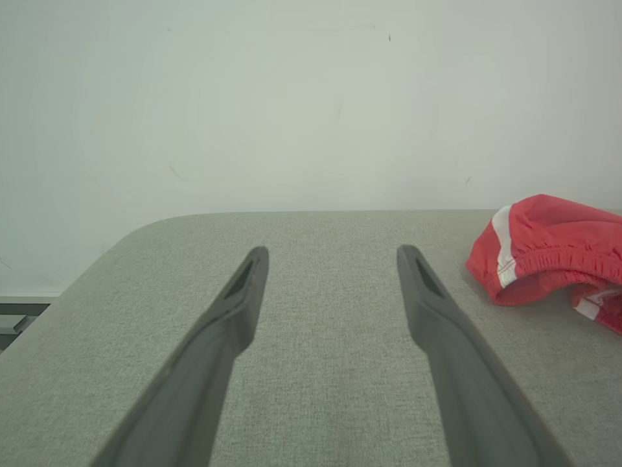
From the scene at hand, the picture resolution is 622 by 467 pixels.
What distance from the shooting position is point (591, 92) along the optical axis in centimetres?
54.9

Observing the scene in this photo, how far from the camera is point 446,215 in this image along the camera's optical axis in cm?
44.5

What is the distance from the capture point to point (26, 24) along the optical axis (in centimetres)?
53.2

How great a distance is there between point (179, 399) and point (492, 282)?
0.893 ft

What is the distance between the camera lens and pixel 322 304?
0.284 metres

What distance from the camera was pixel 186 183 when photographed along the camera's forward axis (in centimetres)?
63.9

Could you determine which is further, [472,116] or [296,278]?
[472,116]

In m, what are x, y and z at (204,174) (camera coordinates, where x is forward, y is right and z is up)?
(0.630, -0.206, 0.116)

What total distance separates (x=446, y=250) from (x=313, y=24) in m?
0.428

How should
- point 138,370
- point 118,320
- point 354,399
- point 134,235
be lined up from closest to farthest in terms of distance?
point 354,399 → point 138,370 → point 118,320 → point 134,235

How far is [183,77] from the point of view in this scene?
561 millimetres

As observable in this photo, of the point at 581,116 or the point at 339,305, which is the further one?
the point at 581,116

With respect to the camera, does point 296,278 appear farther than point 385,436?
Yes

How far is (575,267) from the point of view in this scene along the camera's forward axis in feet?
0.705

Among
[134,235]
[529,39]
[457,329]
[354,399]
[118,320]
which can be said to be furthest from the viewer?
[529,39]

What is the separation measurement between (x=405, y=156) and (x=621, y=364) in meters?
0.470

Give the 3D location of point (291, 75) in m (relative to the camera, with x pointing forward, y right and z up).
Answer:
(0.556, -0.032, 0.273)

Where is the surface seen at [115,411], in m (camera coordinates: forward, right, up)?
(0.212, -0.134, -0.122)

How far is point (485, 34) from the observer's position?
20.43 inches

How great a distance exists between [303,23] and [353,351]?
1.715 ft

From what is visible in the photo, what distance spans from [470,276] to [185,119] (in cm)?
54.0

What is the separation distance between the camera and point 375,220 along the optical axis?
1.444 ft

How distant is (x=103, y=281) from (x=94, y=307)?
0.157ft
